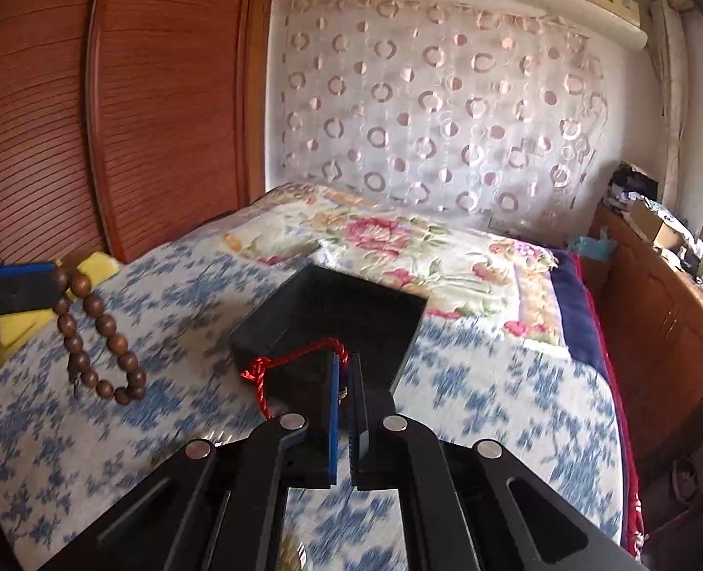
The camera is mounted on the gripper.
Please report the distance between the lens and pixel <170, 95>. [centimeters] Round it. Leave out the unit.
75

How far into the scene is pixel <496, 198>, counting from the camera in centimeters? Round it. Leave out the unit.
181

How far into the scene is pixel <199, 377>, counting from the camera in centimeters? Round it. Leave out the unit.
24

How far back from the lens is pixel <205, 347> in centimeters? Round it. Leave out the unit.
27

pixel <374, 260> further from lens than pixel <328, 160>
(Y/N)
N.

